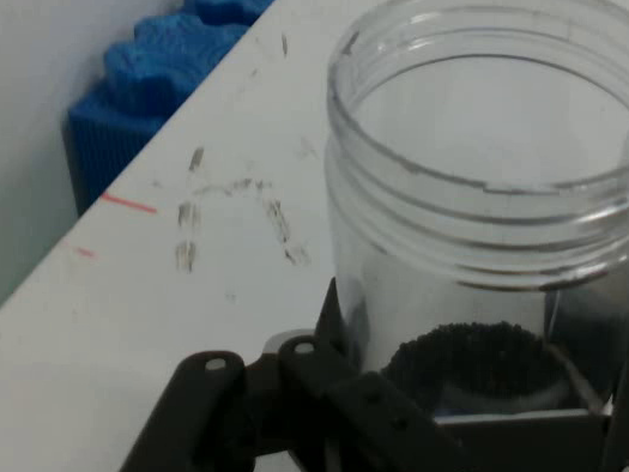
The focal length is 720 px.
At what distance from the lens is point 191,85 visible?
1.866 feet

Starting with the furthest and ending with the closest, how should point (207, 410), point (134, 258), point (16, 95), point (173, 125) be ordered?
point (16, 95), point (173, 125), point (134, 258), point (207, 410)

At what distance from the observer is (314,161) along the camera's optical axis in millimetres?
437

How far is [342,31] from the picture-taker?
55.7 cm

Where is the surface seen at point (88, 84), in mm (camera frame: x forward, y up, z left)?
(614, 127, 189)

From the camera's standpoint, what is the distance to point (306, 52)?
0.530 metres

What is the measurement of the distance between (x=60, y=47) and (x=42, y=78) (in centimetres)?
3.0

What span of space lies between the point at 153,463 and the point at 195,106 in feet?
1.245

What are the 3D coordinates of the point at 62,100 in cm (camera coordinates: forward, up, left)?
(58.9, 10.9, 20.1)

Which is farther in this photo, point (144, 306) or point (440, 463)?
point (144, 306)

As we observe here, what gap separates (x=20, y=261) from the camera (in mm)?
595

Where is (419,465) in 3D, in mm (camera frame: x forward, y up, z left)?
(99, -31, -14)

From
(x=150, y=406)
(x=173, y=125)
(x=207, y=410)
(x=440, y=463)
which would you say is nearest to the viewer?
(x=440, y=463)

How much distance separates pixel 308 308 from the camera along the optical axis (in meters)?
0.354

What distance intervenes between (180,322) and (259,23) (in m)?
0.296

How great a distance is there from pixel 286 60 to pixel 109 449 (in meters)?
0.315

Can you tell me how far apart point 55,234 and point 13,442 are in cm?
36.4

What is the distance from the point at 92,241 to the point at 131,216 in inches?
0.99

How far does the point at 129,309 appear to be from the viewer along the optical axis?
0.345m

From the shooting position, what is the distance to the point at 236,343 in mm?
336

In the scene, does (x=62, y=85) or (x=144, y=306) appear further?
(x=62, y=85)

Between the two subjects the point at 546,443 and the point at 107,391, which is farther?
the point at 107,391

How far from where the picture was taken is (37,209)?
1.961ft
